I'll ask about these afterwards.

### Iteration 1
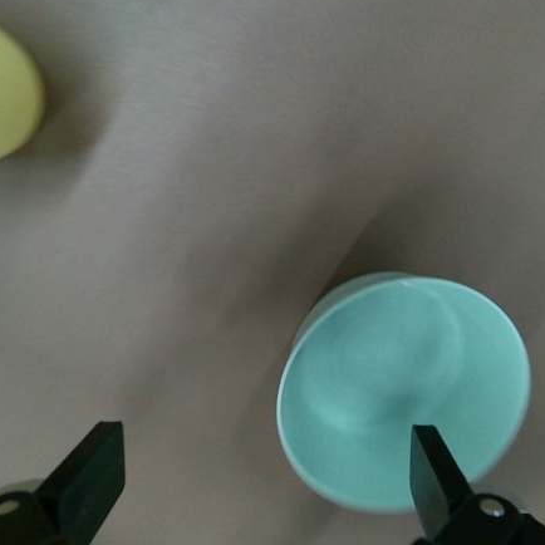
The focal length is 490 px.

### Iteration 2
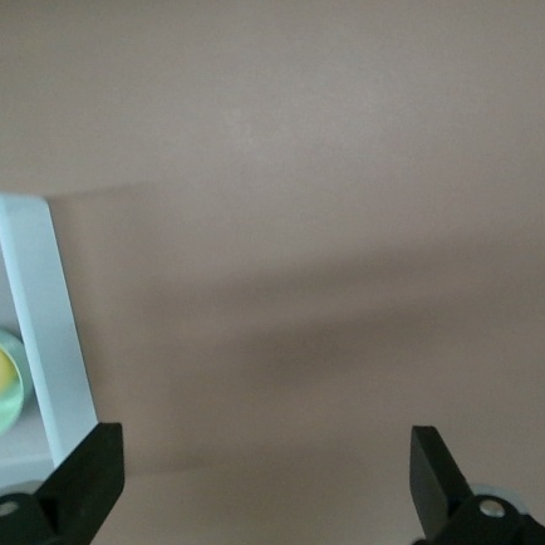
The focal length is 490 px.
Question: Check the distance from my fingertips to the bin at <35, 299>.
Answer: 14.1 in

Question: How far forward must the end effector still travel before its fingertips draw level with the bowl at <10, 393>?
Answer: 12.7 in

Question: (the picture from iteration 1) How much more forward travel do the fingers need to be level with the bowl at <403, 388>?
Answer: 3.5 in

